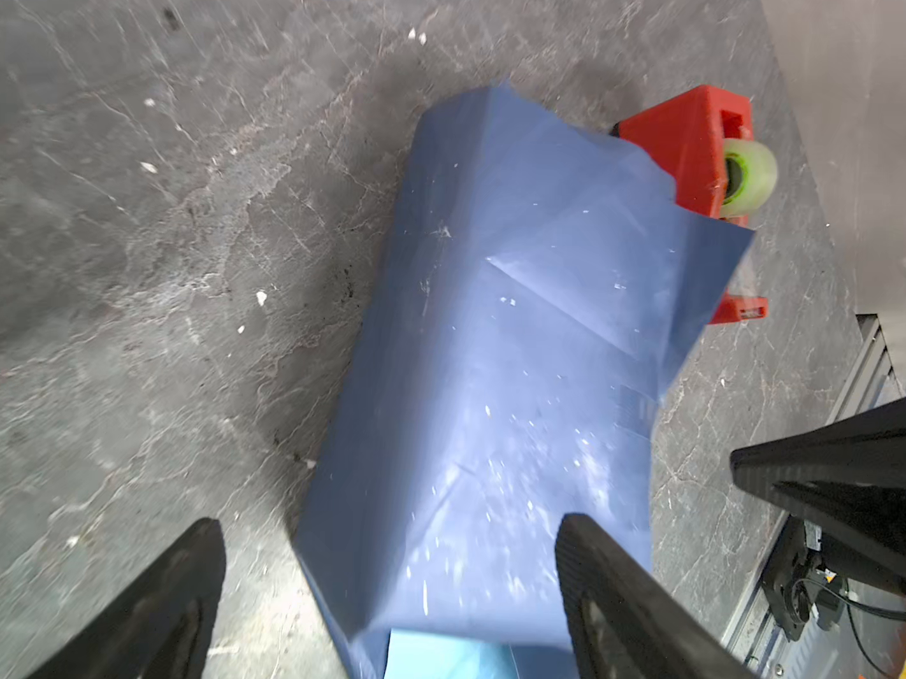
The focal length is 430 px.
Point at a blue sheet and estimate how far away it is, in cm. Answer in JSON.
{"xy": [553, 283], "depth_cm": 17.9}
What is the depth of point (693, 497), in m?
0.350
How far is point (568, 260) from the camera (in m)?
0.182
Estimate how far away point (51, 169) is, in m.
0.169
